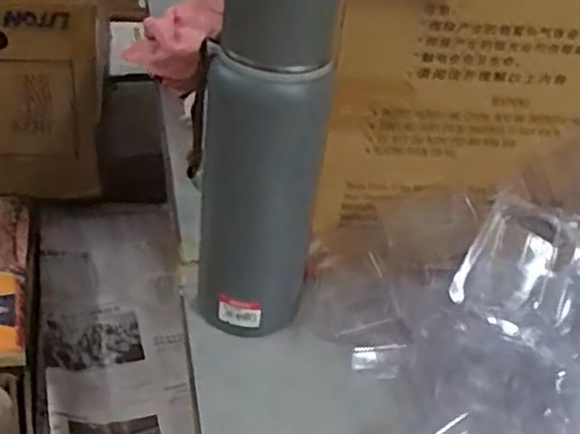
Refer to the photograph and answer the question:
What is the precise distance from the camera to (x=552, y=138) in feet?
1.91

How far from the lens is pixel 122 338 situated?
103.5cm

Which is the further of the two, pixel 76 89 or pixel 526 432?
pixel 76 89

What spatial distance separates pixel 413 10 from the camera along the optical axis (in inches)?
19.83

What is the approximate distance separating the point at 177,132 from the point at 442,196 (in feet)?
1.12

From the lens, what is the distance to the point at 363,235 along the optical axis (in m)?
0.62

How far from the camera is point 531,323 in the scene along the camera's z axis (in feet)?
1.66

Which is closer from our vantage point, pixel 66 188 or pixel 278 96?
pixel 278 96

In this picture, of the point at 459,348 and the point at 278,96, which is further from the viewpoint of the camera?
the point at 459,348

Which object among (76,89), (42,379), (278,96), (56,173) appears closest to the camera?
(278,96)

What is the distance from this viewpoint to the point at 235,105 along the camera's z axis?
0.47 metres

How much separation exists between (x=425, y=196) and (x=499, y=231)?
91 millimetres

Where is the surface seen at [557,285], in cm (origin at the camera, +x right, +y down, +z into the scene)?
(18.9, 4.9, 50.7)

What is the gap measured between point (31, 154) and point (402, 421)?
2.768 feet

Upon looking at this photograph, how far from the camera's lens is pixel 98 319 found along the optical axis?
1056 mm

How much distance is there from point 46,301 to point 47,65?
0.35 m

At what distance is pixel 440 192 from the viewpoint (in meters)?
0.60

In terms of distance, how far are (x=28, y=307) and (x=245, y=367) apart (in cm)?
56.4

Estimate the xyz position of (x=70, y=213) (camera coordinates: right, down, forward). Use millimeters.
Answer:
(-385, -6, 1239)

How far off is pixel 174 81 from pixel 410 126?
15.11 inches

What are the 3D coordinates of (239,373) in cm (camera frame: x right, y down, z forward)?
(-3.8, 11.6, 52.1)

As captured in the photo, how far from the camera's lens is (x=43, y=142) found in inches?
44.37

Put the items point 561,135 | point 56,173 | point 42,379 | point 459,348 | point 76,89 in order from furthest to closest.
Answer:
1. point 56,173
2. point 76,89
3. point 42,379
4. point 561,135
5. point 459,348
